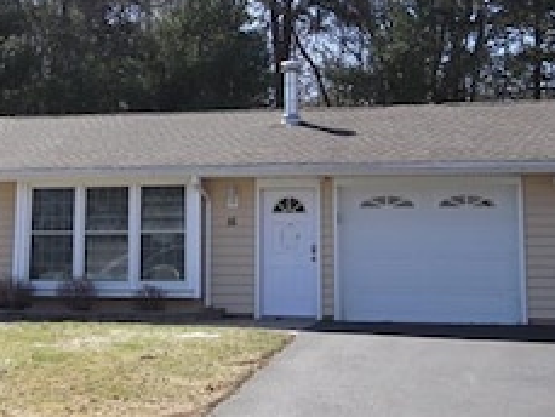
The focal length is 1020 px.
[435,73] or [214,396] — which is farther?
[435,73]

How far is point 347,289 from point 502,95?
14.7m

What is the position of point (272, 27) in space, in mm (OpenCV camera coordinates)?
(-154, -5645, 31643)

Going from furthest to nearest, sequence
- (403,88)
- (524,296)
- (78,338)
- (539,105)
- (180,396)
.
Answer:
(403,88) → (539,105) → (524,296) → (78,338) → (180,396)

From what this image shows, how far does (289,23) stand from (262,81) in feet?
10.7

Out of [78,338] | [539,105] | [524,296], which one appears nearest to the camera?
[78,338]

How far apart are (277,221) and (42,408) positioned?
7.68 m

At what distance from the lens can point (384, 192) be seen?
52.7ft

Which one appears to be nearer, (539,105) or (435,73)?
(539,105)

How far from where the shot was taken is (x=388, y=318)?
15.8 meters

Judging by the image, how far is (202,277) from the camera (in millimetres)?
16347

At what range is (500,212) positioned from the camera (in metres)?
15.7

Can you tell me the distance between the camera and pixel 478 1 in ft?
93.4

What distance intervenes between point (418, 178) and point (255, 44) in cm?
1402

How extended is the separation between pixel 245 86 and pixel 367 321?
14.0m

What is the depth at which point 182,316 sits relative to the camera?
15955mm

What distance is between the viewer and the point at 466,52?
28720mm

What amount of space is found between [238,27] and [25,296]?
14.1 meters

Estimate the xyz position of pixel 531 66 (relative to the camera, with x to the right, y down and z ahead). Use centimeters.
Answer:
(710, -399, 2882)

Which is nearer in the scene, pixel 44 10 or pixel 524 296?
pixel 524 296

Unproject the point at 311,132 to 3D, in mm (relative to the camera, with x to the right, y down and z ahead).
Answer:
(586, -1346, 17926)

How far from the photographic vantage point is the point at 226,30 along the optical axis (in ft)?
92.6

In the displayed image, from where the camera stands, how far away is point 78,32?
29455mm
